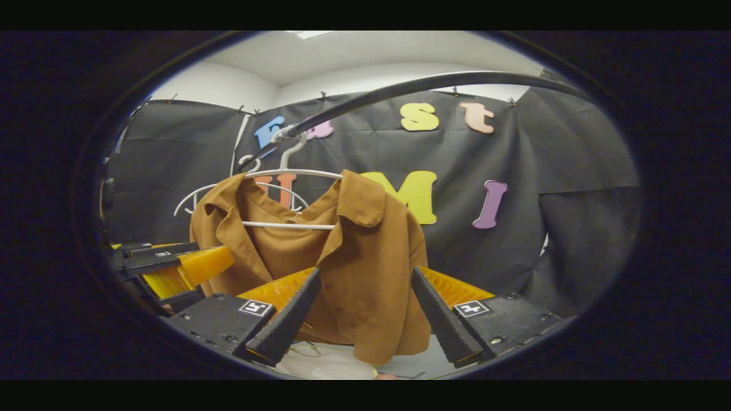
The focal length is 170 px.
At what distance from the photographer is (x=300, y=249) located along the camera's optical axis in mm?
237

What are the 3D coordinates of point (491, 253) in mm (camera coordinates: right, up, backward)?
(630, -192, -666)

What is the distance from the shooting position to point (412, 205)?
2.515 ft

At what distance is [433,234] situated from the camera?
2.480ft

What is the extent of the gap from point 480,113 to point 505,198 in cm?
53.1

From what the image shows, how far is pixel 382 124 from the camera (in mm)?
735

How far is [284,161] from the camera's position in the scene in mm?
220

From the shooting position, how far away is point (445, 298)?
88mm

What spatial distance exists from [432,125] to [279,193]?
2.839 feet

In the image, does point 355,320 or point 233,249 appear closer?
point 233,249

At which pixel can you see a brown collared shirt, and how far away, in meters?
(365, 251), 0.248 meters

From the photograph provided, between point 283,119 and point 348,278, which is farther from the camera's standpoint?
point 283,119

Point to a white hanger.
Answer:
[285, 169]

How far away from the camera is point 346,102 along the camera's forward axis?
5.33 inches

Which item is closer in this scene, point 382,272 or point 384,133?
point 382,272

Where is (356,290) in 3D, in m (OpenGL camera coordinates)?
(-0.016, -0.128, -0.251)

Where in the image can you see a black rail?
(434,83)

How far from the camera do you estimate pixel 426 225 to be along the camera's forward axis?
765 millimetres

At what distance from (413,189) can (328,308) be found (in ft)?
2.165

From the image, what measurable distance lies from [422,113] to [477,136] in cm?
29.9
